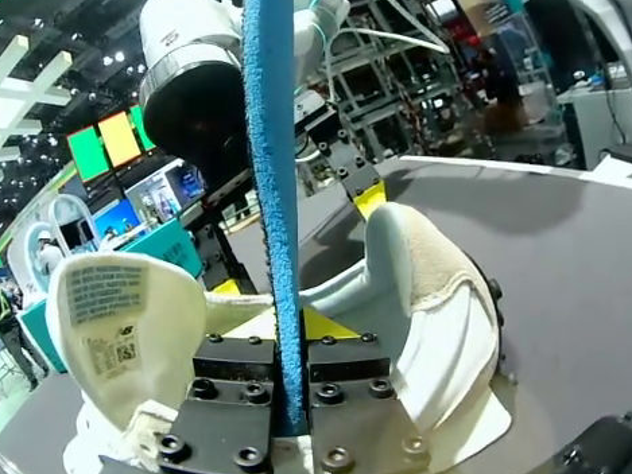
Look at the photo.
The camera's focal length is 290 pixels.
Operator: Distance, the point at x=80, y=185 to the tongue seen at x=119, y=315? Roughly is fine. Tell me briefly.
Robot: Roughly 742cm in a straight line.
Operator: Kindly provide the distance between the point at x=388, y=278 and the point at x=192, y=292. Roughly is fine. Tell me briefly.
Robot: Roughly 8cm.
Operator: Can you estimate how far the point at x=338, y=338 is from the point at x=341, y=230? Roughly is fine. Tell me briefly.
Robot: Close to 39cm.
